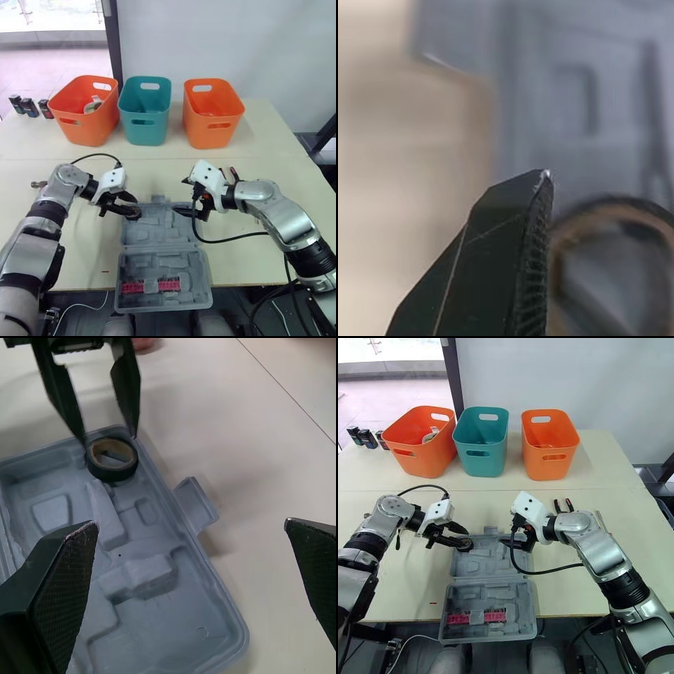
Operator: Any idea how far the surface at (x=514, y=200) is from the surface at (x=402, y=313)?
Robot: 0.9 inches.
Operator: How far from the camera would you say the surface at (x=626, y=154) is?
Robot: 5.7 inches.
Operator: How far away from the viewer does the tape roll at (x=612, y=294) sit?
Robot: 5.1 inches.
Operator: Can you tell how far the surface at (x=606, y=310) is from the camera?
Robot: 5.1 inches.
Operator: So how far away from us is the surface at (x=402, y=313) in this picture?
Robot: 2.6 inches.
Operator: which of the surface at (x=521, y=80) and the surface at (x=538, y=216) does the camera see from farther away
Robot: The surface at (x=521, y=80).
